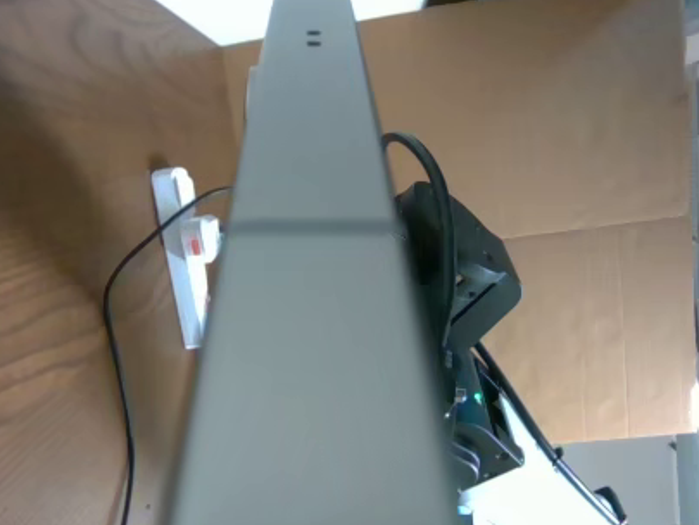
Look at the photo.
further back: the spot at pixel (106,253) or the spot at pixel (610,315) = The spot at pixel (610,315).
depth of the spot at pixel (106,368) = 0.46 m.
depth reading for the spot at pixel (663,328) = 1.04 m.
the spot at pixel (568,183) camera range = 1.00 m.
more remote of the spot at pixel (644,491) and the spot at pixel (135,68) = The spot at pixel (644,491).
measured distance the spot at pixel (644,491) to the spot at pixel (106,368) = 4.07 m.
